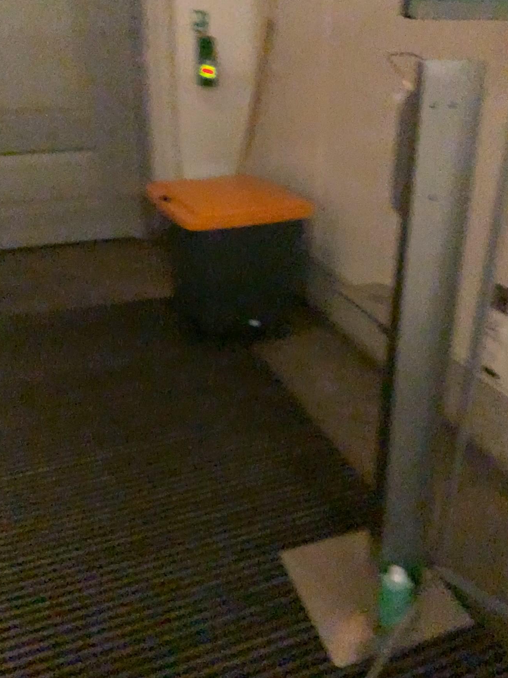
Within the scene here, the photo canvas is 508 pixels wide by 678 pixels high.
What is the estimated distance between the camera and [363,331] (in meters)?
2.79

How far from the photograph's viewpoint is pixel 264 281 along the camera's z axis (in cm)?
303

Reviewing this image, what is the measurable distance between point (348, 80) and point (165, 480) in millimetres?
1749

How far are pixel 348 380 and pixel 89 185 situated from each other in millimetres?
2703

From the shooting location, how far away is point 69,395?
2.59m

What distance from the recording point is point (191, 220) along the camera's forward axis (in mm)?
2658

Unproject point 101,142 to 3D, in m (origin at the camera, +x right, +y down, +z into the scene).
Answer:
(-1.08, -1.39, 4.39)

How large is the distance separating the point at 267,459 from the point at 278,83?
196cm

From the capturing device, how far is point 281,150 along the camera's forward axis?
10.6 ft

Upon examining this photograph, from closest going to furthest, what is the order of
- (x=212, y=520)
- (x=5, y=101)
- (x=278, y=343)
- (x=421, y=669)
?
1. (x=421, y=669)
2. (x=212, y=520)
3. (x=278, y=343)
4. (x=5, y=101)

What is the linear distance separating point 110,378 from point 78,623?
125 cm

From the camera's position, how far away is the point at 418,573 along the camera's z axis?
175cm

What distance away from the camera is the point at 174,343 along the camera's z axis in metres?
3.03

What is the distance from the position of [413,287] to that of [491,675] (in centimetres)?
96

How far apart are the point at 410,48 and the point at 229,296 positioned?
1.32m

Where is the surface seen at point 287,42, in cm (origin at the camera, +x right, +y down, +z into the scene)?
(16, -143, 301)

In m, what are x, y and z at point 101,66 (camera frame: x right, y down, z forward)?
(-1.02, -1.83, 4.18)

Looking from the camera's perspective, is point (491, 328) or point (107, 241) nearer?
point (491, 328)

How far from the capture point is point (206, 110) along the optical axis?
3.80 m

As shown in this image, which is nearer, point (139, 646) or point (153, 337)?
point (139, 646)

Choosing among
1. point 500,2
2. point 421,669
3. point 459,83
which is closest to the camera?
point 500,2

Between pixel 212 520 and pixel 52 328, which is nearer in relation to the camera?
pixel 212 520

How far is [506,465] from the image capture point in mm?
2102
